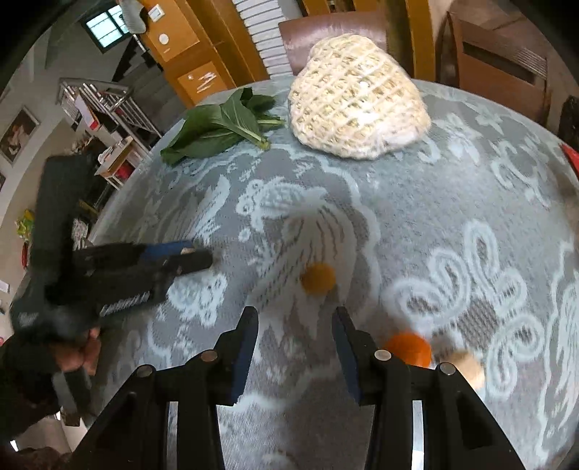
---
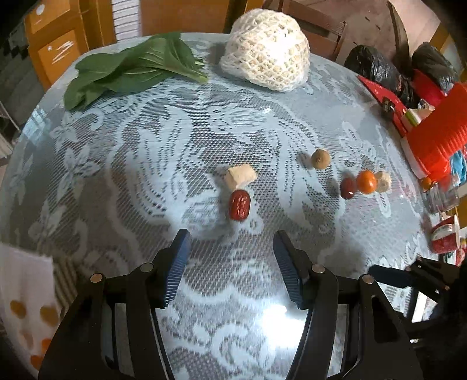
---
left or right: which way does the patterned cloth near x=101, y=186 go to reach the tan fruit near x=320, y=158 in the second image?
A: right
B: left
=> A
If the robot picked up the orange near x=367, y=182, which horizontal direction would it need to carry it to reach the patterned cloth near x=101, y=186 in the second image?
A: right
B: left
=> B
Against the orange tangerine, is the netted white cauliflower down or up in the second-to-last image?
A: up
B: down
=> A
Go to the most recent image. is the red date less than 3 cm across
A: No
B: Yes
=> B
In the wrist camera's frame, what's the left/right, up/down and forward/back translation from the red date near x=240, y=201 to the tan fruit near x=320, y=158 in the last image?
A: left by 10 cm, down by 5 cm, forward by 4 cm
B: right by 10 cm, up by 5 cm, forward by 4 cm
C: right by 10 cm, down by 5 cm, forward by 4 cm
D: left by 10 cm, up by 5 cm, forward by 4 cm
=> B
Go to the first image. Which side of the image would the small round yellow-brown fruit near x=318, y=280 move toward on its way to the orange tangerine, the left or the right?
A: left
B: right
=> B
